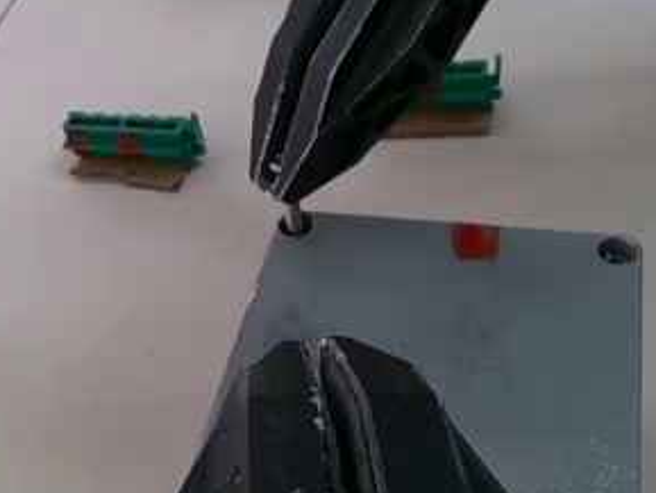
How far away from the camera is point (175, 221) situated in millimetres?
281

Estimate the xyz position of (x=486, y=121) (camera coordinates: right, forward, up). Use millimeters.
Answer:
(48, 285, 38)

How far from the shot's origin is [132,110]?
318 millimetres

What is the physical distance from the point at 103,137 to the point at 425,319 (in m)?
0.159

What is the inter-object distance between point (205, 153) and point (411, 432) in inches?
9.31

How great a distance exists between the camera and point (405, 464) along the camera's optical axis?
2.72 inches

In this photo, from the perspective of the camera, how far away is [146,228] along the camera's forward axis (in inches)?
11.08

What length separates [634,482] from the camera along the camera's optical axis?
0.141 meters

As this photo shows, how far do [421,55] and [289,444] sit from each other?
113 mm

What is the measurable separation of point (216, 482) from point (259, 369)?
0.017 metres

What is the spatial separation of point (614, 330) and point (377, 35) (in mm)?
68

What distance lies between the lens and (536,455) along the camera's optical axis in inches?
5.75

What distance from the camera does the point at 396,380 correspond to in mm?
80

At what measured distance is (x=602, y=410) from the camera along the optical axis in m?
0.151

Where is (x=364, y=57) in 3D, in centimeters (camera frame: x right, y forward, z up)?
(0.6, 16.9, 3.5)

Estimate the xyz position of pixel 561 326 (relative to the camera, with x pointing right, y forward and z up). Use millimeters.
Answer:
(41, 161, -14)

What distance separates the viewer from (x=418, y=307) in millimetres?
163
